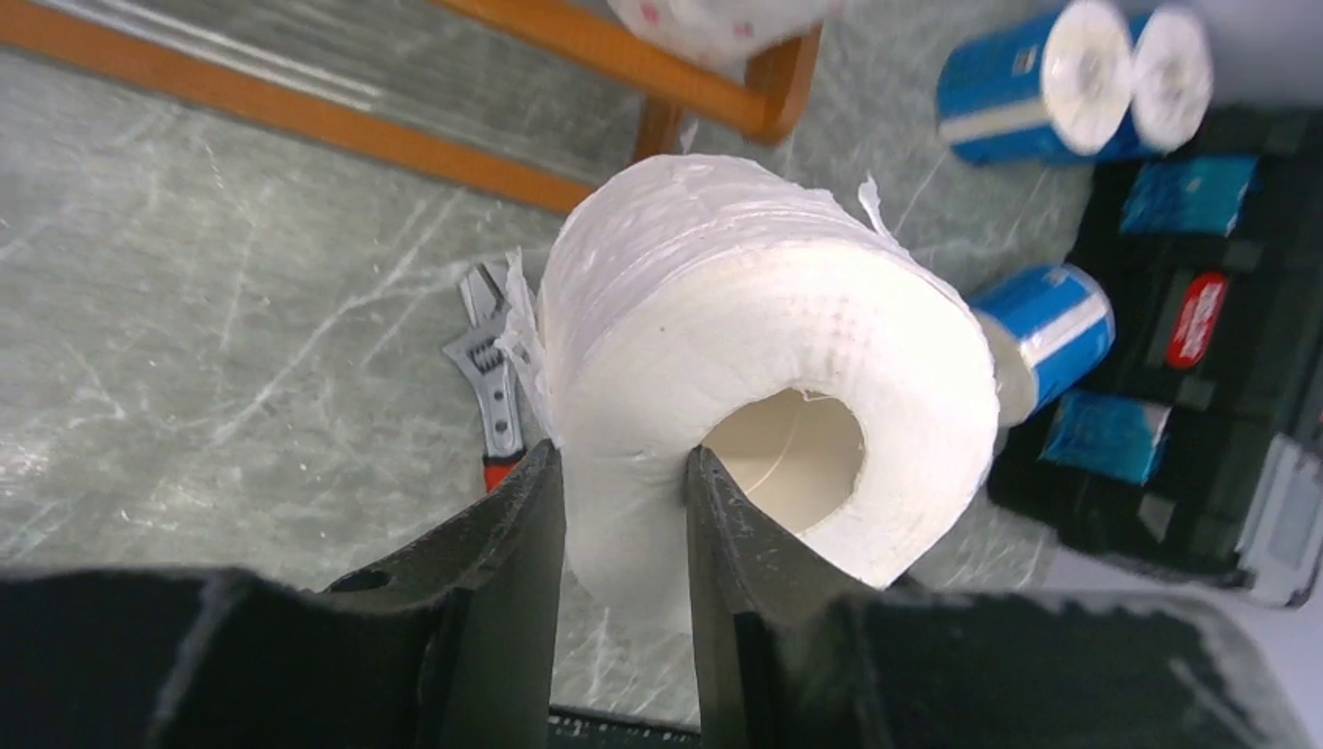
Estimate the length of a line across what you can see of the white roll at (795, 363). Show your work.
Actual span ~ 8.9 cm
Edges: (555, 438), (968, 310)
Span in pixels = sqrt((968 - 555)**2 + (438 - 310)**2) = 432 px
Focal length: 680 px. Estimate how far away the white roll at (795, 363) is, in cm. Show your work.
Depth = focal length * actual span / span in pixels = 680 * 8.9 / 432 = 14.0 cm
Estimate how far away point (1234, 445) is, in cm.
51.5
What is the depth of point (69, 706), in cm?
3.0
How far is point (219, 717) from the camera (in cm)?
3.1
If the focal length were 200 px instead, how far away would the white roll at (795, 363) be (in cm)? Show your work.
Depth = focal length * actual span / span in pixels = 200 * 8.9 / 432 = 4.1 cm
